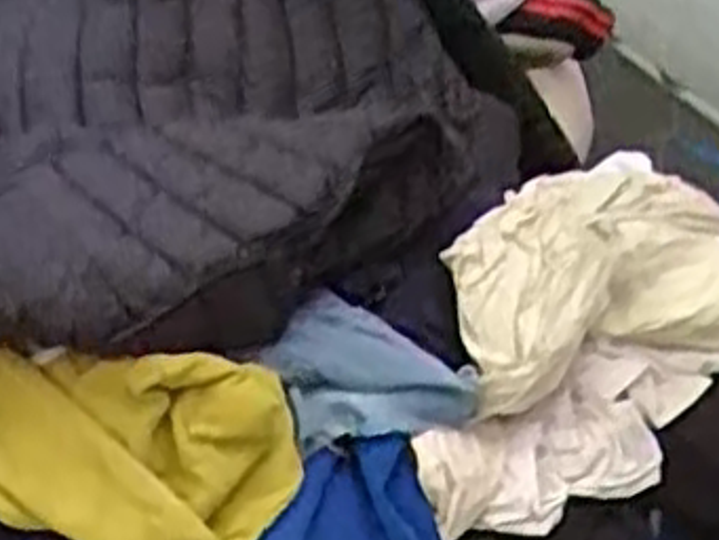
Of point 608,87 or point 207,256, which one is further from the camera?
point 608,87

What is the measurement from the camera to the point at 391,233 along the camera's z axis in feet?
3.517

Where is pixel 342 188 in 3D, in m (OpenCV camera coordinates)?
(-0.013, -0.061, 1.007)

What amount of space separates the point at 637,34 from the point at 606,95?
9.6 cm

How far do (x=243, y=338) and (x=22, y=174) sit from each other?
0.693ft

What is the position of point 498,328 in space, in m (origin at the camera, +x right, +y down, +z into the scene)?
(0.105, 0.044, 1.015)

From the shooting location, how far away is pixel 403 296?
1.099 metres

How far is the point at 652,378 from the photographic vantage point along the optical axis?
3.711 feet

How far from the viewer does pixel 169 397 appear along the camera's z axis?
0.961 metres

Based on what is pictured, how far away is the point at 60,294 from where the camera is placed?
0.906 metres

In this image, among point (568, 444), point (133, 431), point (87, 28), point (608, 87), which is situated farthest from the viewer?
point (608, 87)

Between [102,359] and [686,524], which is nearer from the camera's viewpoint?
[102,359]

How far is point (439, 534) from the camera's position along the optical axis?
3.252 ft

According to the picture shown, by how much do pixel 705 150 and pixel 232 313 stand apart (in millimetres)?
985

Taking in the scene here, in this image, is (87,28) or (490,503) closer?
(490,503)

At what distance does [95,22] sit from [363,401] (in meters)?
0.408

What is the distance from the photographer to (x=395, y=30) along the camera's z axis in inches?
47.57

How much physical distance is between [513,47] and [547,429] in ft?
1.794

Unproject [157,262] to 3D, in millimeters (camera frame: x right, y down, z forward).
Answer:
(-142, -5, 931)

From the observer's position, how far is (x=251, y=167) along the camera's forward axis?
0.987m

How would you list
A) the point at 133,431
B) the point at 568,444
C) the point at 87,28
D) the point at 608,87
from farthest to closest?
the point at 608,87 > the point at 87,28 > the point at 568,444 > the point at 133,431

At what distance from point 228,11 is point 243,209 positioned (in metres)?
0.259

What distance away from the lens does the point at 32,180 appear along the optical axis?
35.11 inches
